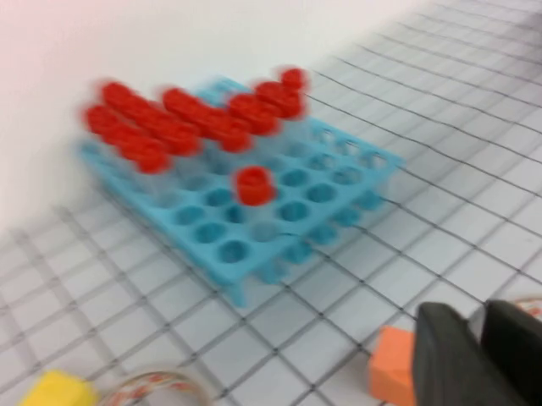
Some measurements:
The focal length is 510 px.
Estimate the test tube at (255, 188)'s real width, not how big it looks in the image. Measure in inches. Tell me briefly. Something like 0.9 in.
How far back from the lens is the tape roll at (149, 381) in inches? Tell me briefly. 14.4 in, roughly.
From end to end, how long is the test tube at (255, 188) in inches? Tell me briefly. About 2.4 in.
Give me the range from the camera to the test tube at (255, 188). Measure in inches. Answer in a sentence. I'd say 14.6 in.
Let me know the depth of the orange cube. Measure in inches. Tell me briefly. 13.0 in, roughly.
